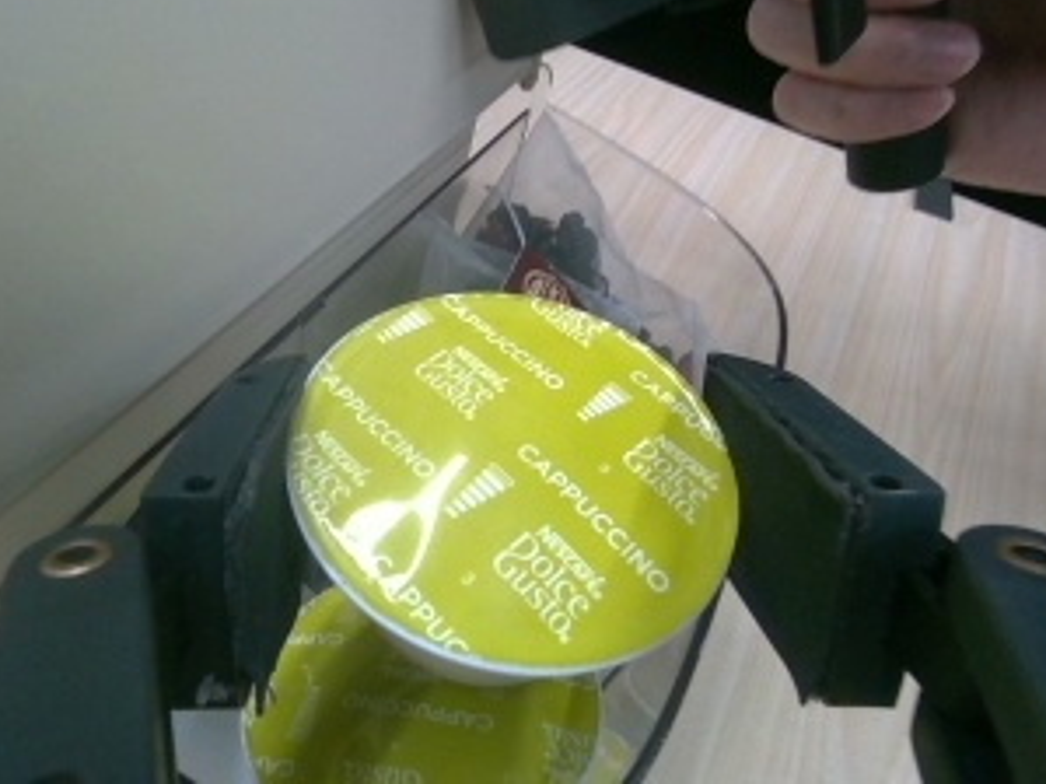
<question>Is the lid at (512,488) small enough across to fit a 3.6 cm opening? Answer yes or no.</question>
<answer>No.</answer>
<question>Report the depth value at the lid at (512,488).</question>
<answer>It's 0.07 m away.</answer>
